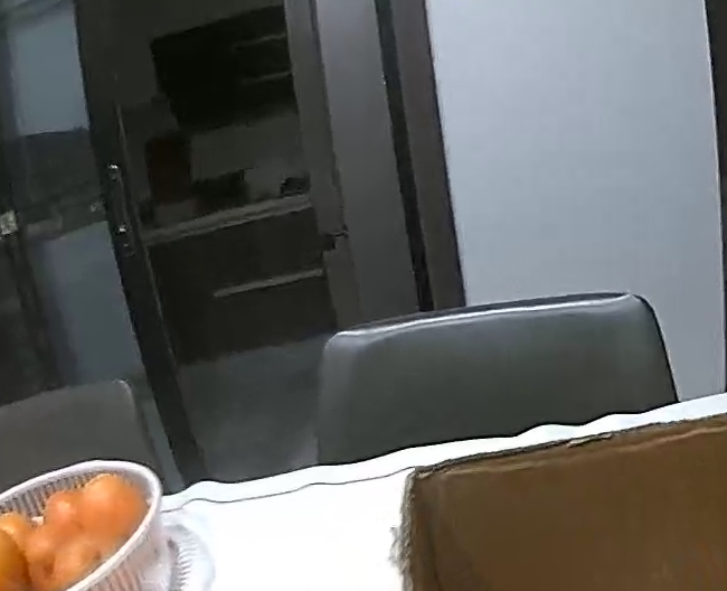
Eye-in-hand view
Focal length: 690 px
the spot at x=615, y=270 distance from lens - 1.427 m.
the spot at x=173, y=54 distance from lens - 3.413 m.
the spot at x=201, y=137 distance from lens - 3.577 m.
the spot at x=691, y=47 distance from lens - 1.296 m.
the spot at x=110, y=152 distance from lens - 1.533 m.
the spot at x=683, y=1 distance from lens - 1.274 m.
